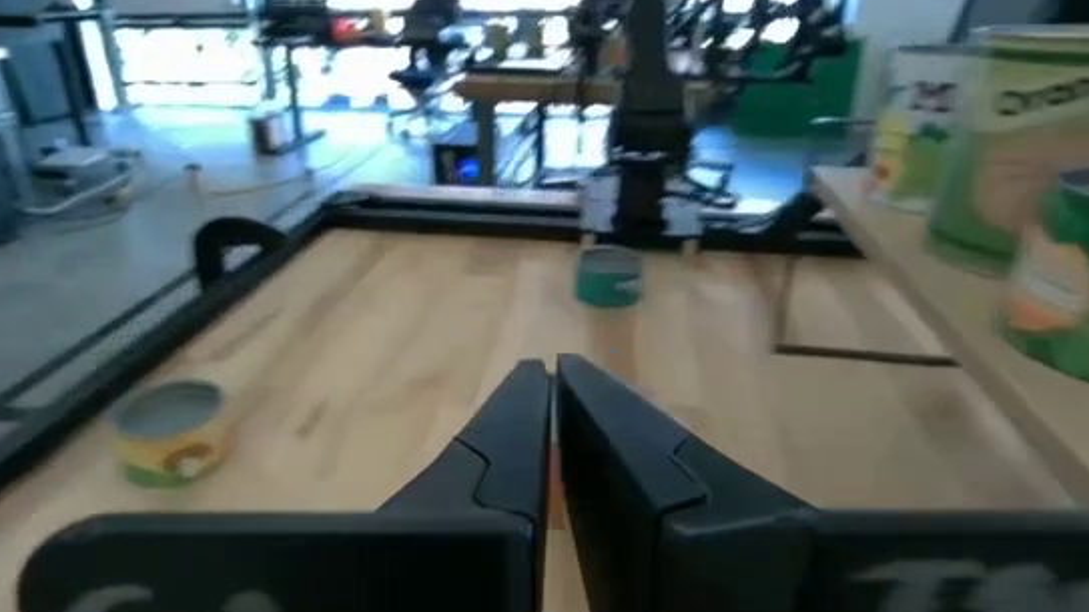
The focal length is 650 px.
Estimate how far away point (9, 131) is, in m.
3.16
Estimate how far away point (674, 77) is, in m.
0.66
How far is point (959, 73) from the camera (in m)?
0.33
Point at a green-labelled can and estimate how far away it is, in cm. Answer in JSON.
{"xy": [1063, 306], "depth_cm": 20.9}
